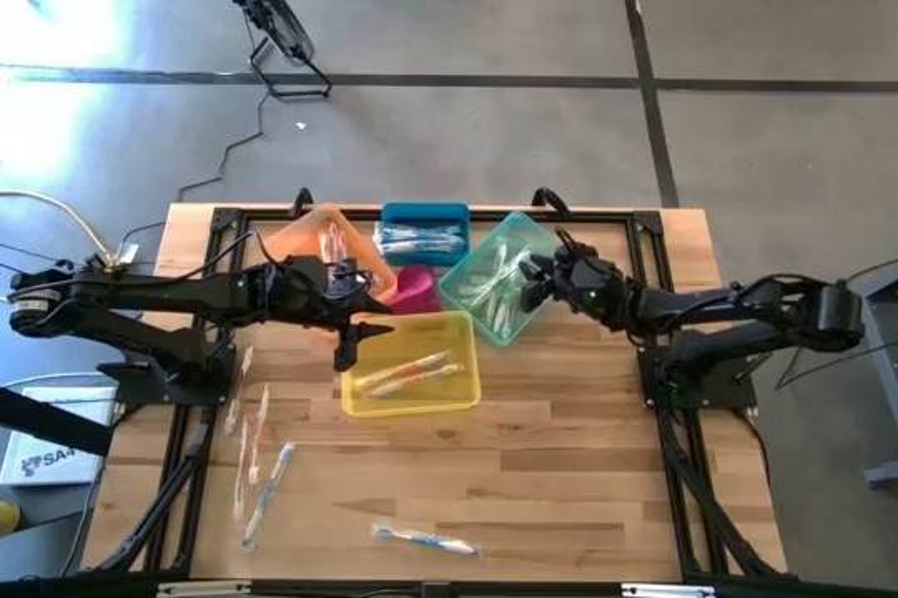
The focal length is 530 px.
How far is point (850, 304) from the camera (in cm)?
68.0
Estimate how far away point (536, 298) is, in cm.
92.0
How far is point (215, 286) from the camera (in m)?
0.743
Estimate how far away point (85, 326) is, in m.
0.743
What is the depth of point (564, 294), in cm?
93.2
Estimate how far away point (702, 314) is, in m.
0.778
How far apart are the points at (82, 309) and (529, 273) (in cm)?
70.9
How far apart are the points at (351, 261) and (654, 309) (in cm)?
48.6
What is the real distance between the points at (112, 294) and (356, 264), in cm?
34.7
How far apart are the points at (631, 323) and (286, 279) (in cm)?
53.4
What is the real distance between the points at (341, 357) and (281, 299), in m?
0.126
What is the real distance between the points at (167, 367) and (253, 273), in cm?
26.7
